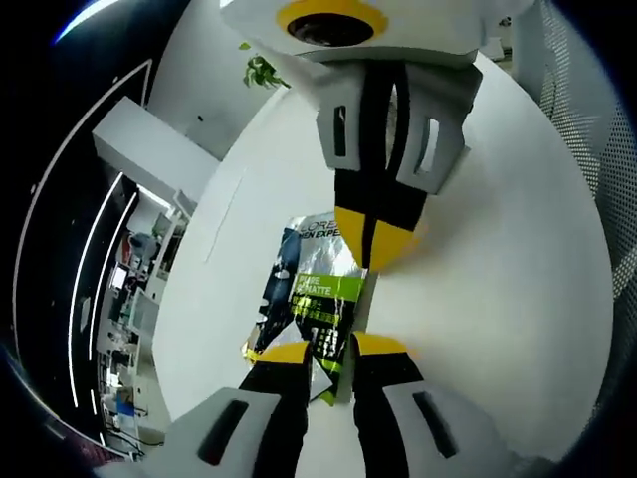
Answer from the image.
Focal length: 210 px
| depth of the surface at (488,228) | 11 centimetres. |
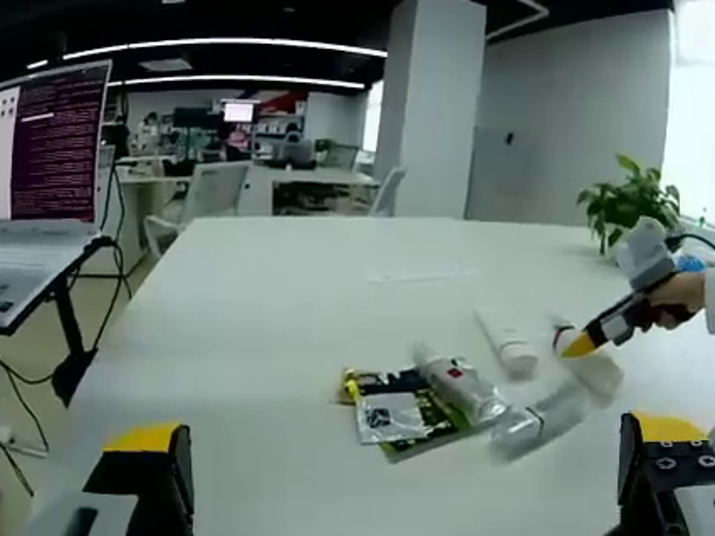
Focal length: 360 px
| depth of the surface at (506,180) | 361 centimetres. |
